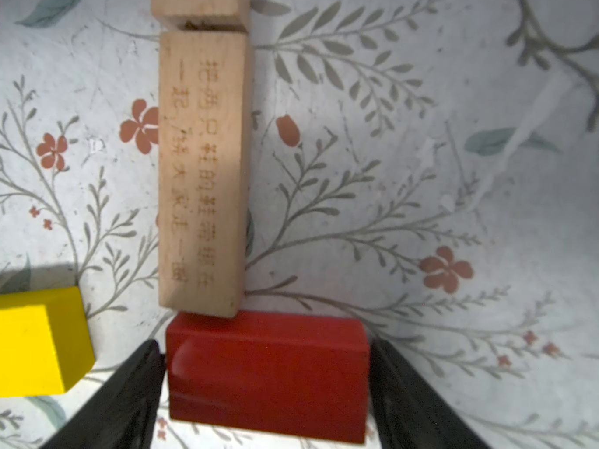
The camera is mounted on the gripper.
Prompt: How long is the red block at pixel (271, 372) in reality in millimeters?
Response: 58

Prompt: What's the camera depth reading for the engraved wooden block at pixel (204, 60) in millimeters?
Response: 80

